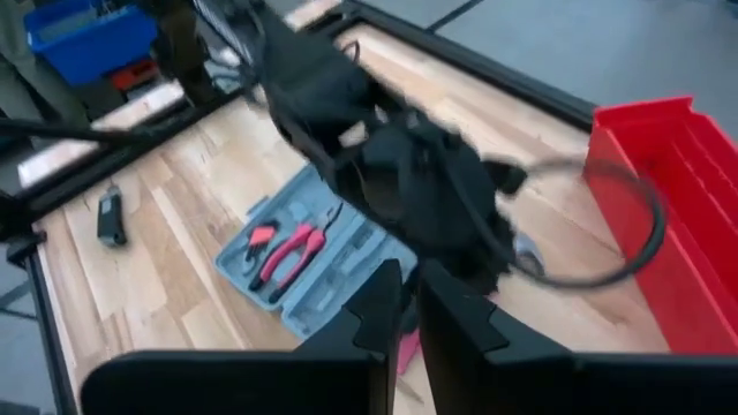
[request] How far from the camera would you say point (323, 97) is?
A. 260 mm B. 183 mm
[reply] A
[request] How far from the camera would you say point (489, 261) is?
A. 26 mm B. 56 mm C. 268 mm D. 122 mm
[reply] C
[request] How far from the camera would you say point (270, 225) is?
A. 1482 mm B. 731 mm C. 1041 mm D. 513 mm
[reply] D
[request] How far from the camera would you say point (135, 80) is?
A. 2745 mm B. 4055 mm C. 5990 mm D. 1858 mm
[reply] D
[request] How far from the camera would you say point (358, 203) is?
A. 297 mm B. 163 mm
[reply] A
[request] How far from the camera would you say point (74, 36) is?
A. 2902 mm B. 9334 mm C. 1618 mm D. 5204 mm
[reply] C
